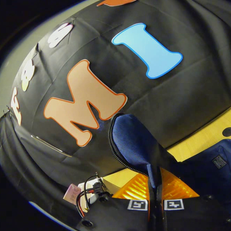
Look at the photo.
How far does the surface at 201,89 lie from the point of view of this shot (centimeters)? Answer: about 30.7 centimeters
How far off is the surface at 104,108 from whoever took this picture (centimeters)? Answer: about 42.5 centimeters
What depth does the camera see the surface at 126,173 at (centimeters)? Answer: about 56.7 centimeters
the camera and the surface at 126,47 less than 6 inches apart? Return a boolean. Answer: false
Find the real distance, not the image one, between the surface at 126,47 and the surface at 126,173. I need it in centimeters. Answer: about 69.4 centimeters
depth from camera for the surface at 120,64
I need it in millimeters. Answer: about 360 millimeters
